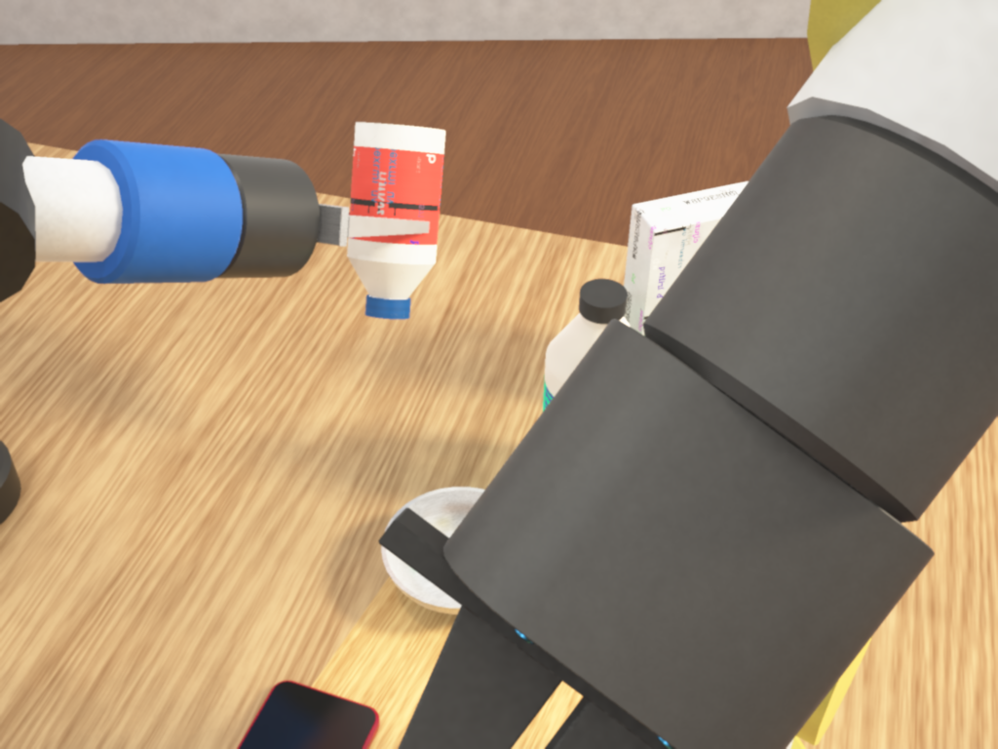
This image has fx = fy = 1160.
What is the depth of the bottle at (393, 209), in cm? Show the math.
True size ≈ 12.6 cm
Edge pixels: (386, 318), (400, 125)
Size in the image = √((400 - 386)² + (318 - 125)²) = 194 px
Depth = focal length · true size / size in the image = 1160 · 12.6 / 194 = 75.3 cm
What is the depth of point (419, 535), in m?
0.24
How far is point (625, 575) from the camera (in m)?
0.22
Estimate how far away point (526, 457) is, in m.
0.23
